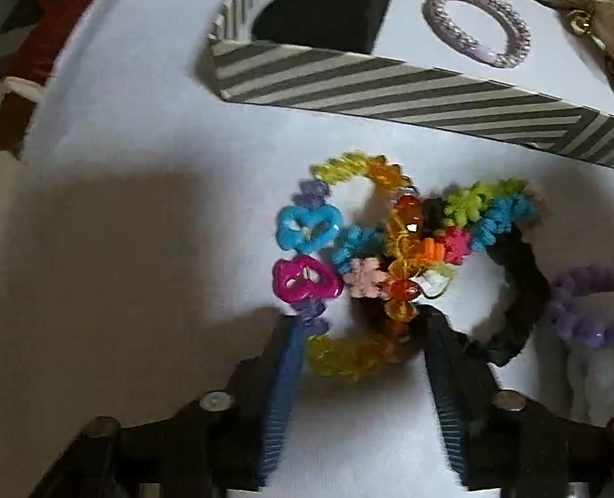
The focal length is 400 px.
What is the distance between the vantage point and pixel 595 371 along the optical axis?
0.101 metres

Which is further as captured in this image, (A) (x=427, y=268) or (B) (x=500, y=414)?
(A) (x=427, y=268)

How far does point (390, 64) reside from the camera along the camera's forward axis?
12.4 cm

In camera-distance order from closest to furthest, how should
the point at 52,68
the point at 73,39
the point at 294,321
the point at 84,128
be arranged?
1. the point at 294,321
2. the point at 84,128
3. the point at 73,39
4. the point at 52,68

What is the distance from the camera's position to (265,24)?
0.514ft

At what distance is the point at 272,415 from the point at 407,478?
66 millimetres

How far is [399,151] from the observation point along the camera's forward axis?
154 millimetres

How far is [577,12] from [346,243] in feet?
0.684

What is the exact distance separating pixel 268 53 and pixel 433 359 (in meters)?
0.116

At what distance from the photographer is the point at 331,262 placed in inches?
5.32

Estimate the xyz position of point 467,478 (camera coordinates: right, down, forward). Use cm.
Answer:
(2.9, 4.5, 6.3)

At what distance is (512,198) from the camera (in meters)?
0.130

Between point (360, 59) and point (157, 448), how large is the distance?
5.12 inches

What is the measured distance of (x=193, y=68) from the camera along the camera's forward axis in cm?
17.1

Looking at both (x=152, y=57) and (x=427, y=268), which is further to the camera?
(x=152, y=57)

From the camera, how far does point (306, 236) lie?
0.140m

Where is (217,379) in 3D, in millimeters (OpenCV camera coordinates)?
(-31, 45, 129)

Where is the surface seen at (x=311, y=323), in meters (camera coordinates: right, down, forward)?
(0.001, 0.025, 0.131)

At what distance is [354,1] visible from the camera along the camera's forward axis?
0.479 ft

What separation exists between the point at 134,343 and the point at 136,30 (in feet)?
0.541

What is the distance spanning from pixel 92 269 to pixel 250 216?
0.224 feet

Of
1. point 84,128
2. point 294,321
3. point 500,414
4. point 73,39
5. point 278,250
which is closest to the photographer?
point 500,414

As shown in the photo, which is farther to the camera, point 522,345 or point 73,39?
point 73,39
